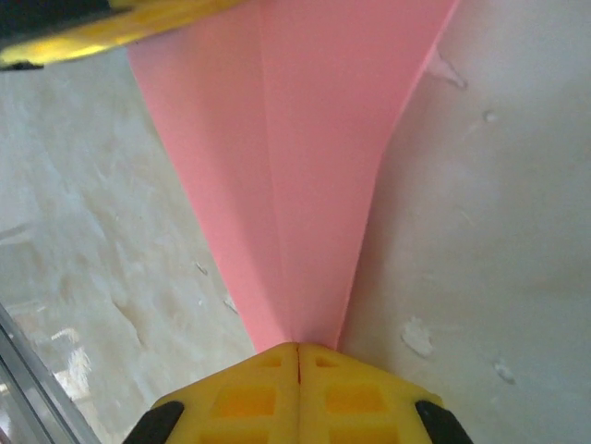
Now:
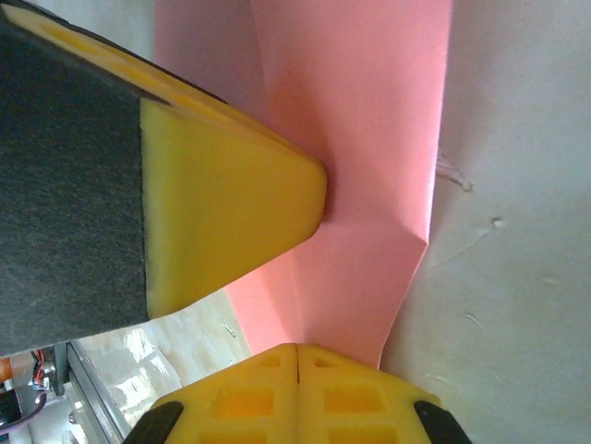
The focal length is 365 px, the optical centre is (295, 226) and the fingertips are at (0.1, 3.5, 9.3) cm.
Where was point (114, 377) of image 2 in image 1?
[53, 348]
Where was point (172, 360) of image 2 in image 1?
[128, 312]
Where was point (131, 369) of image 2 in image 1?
[76, 335]
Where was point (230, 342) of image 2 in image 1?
[201, 281]
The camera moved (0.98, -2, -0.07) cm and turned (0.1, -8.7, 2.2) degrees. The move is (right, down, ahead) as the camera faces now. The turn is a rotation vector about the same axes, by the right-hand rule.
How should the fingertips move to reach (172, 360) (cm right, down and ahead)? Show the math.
In image 1: (128, 312)
Lens distortion: small
Corrected for the turn = (128, 312) rotated by (-0.1, 8.7, -2.2) degrees = (194, 313)
Disparity in y = 313 - 360 = -47 px
Pixels from centre = 313 - 226 = 87 px
Depth = (focal length * move down - pixels from centre * move ahead) / disparity = (365 * (-2) - 87 * (-0.07)) / (-47) = (-730 - (-6.09)) / (-47) = -723.91 / (-47) = 15.4 cm
Right of the camera = (x - centre x) * depth / focal length = (172 - 295) * 15.4 / 365 = -5.2 cm
Down from the camera = (y - centre y) * depth / focal length = (360 - 226) * 15.4 / 365 = 5.7 cm
Offset = (right, down, depth) - fingertips = (-5.2, 5.7, 15.4) - (0.1, 3.5, 9.3) = (-5.3, 2.2, 6.1) cm
Would the fingertips close on that exact spot? no
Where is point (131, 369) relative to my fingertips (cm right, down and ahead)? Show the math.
In image 1: (76, 335)
Lens distortion: small
Corrected for the turn = (76, 335) rotated by (-0.1, 8.7, -2.2) degrees = (149, 334)
Disparity in y = 334 - 369 = -35 px
Pixels from centre = 334 - 226 = 108 px
Depth = (focal length * move down - pixels from centre * move ahead) / disparity = (365 * (-2) - 108 * (-0.07)) / (-35) = (-730 - (-7.56)) / (-35) = -722.44 / (-35) = 20.6 cm
Right of the camera ≈ -9.4 cm
Down from the camera ≈ 8.2 cm
Offset = (right, down, depth) - fingertips = (-9.4, 8.2, 20.6) - (0.1, 3.5, 9.3) = (-9.5, 4.7, 11.3) cm
Would the fingertips close on that exact spot? no
